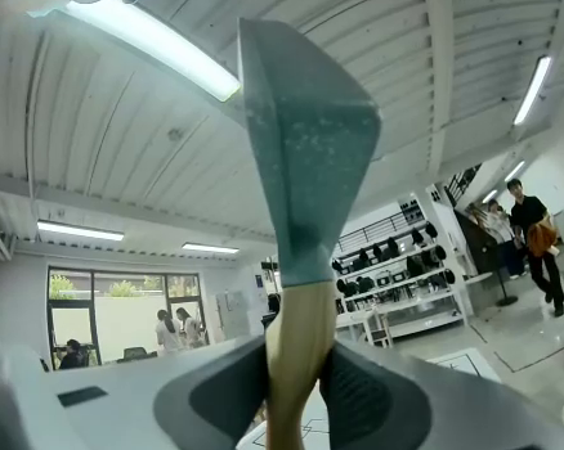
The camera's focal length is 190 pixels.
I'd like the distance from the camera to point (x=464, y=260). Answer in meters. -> 3.91 m, roughly.
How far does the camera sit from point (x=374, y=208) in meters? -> It's 3.80 m away.
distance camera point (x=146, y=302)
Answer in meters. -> 3.55 m from the camera.
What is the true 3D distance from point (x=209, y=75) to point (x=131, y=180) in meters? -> Around 1.67 m, point to point.
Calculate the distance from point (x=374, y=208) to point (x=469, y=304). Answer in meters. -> About 2.56 m.
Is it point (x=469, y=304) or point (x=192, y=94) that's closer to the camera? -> That's point (x=192, y=94).
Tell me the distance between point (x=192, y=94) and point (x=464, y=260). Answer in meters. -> They're about 6.45 m apart.
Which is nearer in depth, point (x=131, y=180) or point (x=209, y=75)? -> Pretty sure it's point (x=209, y=75).
